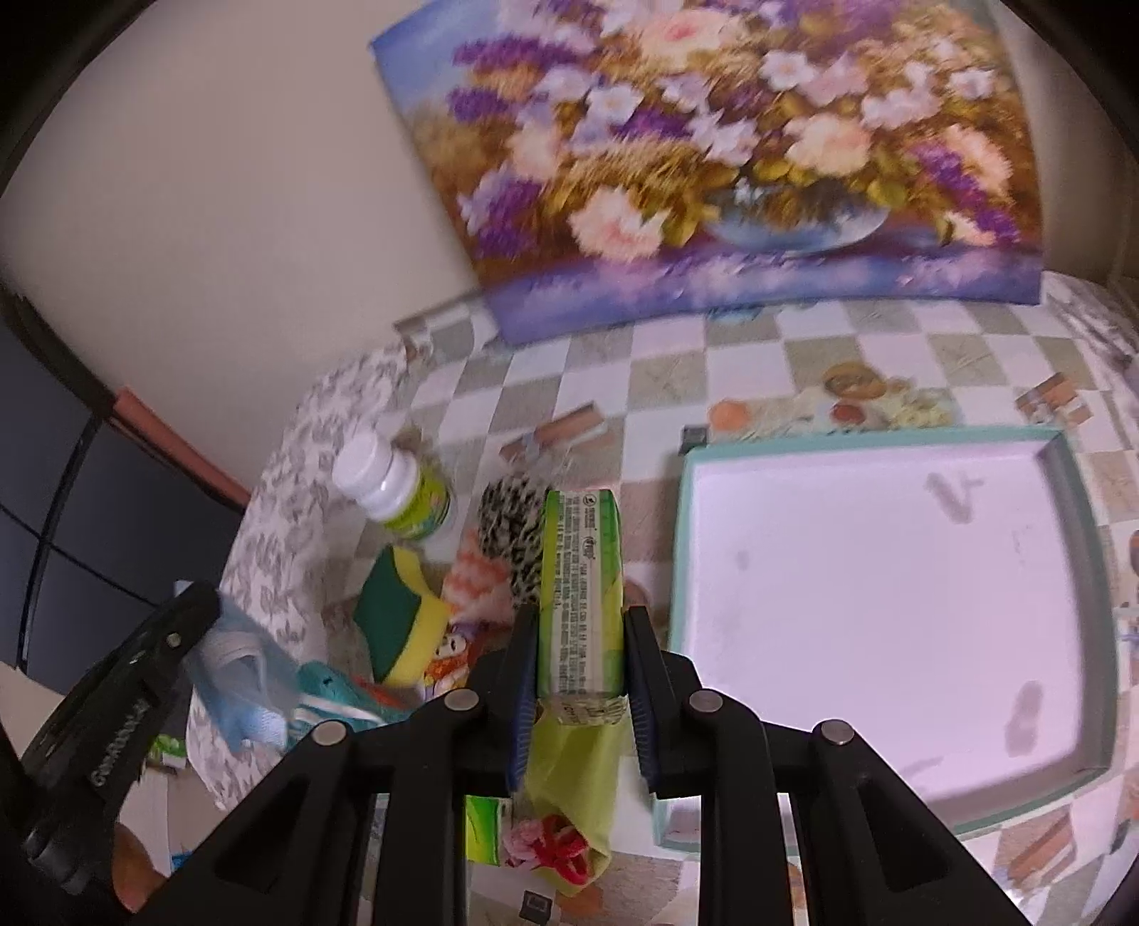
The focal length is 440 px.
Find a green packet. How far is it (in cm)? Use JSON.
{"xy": [583, 586], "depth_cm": 11.4}
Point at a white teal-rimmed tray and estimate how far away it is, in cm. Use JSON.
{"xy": [915, 586], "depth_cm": 19.3}
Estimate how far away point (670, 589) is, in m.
0.26
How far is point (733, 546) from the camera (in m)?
0.25
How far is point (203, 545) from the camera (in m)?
1.06
